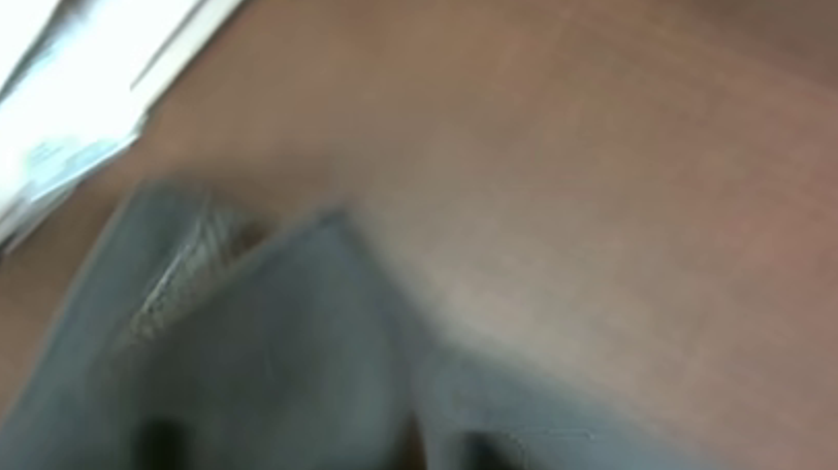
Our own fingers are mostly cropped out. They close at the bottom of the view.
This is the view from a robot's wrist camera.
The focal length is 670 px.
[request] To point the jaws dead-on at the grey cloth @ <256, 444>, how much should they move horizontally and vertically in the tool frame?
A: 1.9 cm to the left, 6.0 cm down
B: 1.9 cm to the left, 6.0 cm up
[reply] A
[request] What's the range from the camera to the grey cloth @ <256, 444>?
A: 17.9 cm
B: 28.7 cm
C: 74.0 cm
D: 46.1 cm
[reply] A
